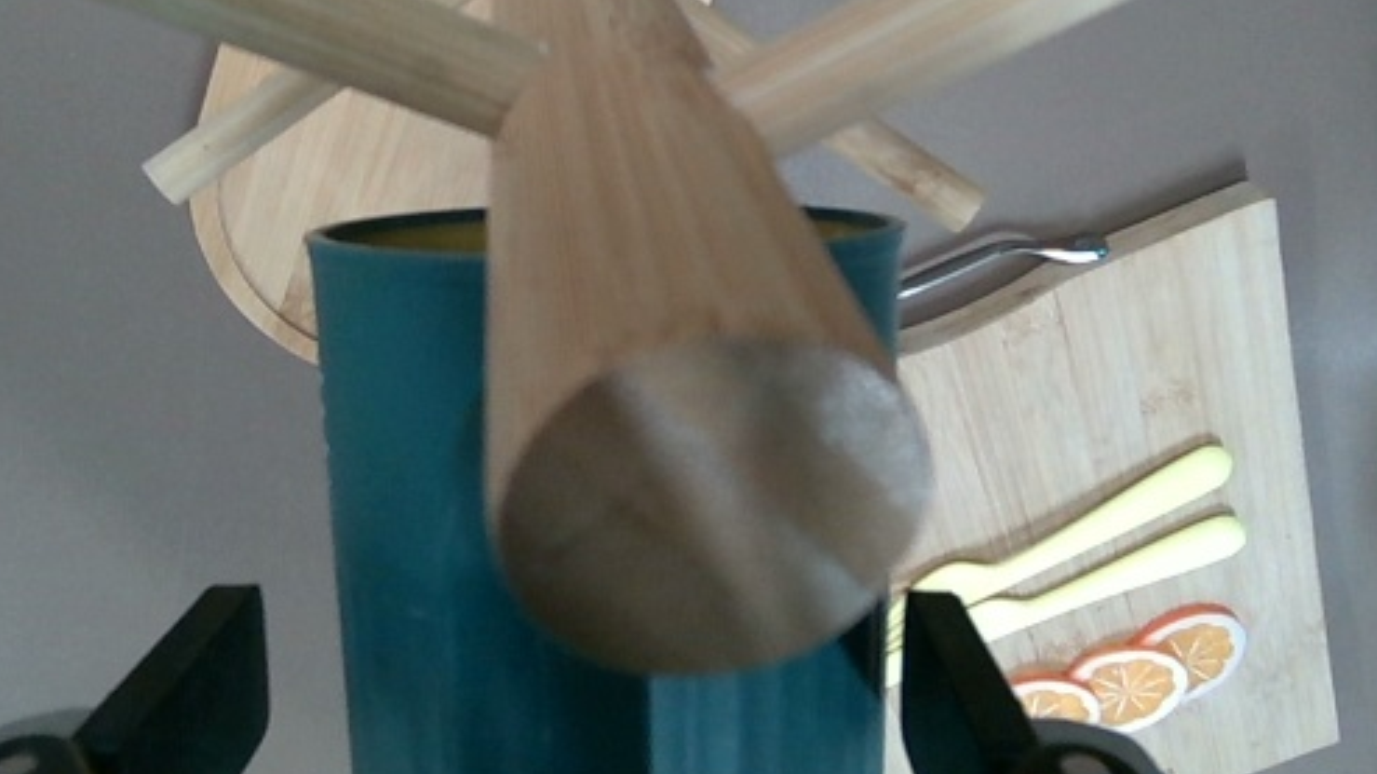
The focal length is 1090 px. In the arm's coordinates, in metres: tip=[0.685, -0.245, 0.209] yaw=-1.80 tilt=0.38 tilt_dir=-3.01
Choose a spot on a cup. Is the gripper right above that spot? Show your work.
Cup: at (587, 767)
Where the gripper would land: (524, 158)
Offset right in the picture ≈ -0.003 m
Offset up in the picture ≈ 0.037 m (measured in the arm's xy plane; from this camera angle, the point appears below the landing spot)
Picture right, in the arm's axes = (cos(yaw), sin(yaw)) = (cos(-1.80), sin(-1.80)) = (-0.227, -0.974)
Picture up, in the arm's axes = (-sin(yaw), cos(yaw)) = (0.974, -0.227)
Move = offset right × picture right + offset up × picture up = -0.003 × (-0.227, -0.974) + 0.037 × (0.974, -0.227) = (0.037, -0.005) m
New position = tip + move = (0.685, -0.245) + (0.037, -0.005) = (0.722, -0.250) m
Length of the move = √(0.037² + (-0.005)²) = 0.037 m
Lined up (within 0.02 m)? 0.037 ≥ 0.02, so no
